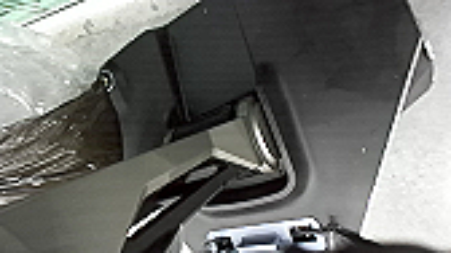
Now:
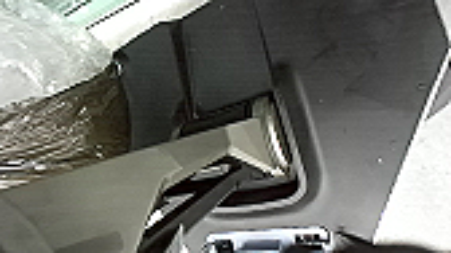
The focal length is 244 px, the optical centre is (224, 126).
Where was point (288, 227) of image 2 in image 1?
[282, 220]
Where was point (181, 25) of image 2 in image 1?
[167, 31]
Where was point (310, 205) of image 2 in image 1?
[301, 198]
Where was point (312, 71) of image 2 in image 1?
[293, 68]
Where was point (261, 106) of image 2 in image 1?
[246, 106]
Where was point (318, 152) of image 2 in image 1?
[304, 146]
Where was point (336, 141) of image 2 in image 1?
[321, 134]
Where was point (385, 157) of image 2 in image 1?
[368, 146]
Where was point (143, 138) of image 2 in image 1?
[136, 146]
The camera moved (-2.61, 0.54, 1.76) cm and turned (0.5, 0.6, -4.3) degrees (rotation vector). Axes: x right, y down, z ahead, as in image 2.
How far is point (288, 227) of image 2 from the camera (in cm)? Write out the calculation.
In image 1: (282, 220)
Lens distortion: small
With the camera's turn undone = (282, 220) rotated by (-0.5, -0.6, 4.3) degrees = (272, 226)
Parallax in x = 272 - 288 = -16 px
Pixels from centre = 272 - 224 = 48 px
Depth = (focal length * move right - pixels from centre * move ahead) / parallax = (244 * (-2.61) - 48 * 1.76) / (-16) = (-636.84 - 84.48) / (-16) = -721.32 / (-16) = 45.1 cm
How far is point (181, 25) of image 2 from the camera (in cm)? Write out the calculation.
In image 1: (167, 31)
Lens distortion: small
With the camera's turn undone = (167, 31) rotated by (-0.5, -0.6, 4.3) degrees = (172, 29)
Parallax in x = 172 - 181 = -9 px, too small to triangulate
Estimated depth ≈ 54.1 cm
